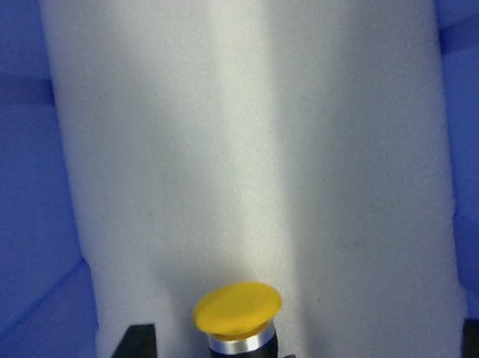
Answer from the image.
With respect to the fingers, the yellow button @ (236,311) is located on the left.
Moving straight along its axis, the tool tip reaches the level of the yellow button @ (236,311) after 0.054 metres.
